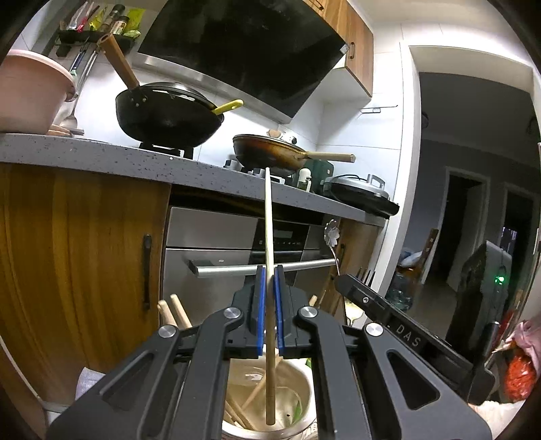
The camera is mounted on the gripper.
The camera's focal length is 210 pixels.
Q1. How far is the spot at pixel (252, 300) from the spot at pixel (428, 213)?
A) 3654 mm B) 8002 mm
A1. A) 3654 mm

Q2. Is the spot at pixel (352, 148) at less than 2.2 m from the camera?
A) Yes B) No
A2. A) Yes

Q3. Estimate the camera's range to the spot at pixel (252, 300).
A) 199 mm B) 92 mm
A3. B) 92 mm

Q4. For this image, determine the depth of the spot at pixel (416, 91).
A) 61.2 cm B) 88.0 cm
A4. B) 88.0 cm

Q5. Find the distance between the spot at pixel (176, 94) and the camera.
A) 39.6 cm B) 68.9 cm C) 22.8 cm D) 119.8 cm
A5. A) 39.6 cm

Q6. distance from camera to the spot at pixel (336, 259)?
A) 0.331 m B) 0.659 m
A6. B) 0.659 m

